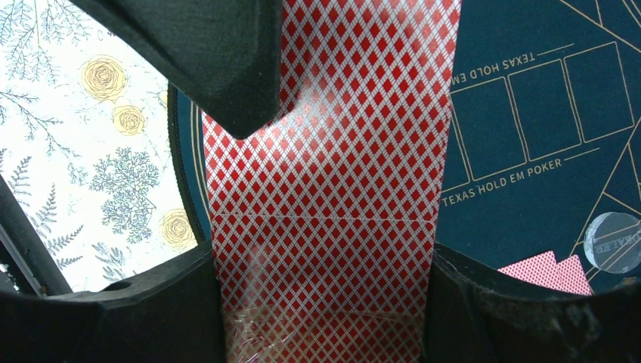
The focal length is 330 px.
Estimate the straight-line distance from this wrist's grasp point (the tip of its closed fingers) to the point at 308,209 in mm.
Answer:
59

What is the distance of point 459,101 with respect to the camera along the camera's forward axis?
313 mm

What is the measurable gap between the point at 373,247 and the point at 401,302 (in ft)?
0.063

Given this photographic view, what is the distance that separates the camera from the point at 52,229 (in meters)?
0.284

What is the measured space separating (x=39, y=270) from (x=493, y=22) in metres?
0.477

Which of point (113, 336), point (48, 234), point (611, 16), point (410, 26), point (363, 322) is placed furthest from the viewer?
point (611, 16)

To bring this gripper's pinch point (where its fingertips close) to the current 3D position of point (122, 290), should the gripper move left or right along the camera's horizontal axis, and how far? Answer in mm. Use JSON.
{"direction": "left", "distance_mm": 42}

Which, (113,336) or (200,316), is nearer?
(113,336)

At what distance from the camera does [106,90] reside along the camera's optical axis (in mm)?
282

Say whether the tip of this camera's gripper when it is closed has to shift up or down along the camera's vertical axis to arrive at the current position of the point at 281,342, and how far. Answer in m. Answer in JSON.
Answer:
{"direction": "down", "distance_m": 0.030}

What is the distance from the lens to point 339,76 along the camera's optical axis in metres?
0.082

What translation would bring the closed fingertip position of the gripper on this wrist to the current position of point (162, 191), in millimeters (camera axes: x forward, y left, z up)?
(142, 143, 12)

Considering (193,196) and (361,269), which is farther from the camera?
(193,196)

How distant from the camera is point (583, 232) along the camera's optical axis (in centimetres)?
33.6

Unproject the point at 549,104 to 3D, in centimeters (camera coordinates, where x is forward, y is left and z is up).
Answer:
(32.3, -22.5, 8.0)

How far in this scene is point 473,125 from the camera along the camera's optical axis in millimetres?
316

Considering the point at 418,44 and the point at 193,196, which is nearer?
the point at 418,44

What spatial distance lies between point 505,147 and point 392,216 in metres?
0.284

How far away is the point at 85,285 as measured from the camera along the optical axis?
29.0cm

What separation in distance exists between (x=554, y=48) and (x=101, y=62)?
0.424m

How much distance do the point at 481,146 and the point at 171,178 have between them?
0.294 meters

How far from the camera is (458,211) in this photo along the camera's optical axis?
0.319 metres

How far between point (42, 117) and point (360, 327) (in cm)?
32.6

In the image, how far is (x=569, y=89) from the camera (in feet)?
1.065

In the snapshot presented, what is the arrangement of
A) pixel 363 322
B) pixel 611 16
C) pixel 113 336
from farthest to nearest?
pixel 611 16
pixel 363 322
pixel 113 336

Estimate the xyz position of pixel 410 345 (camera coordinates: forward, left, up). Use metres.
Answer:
(0.100, -0.027, -0.049)

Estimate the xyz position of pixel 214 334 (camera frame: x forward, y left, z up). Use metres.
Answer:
(0.096, 0.032, -0.044)
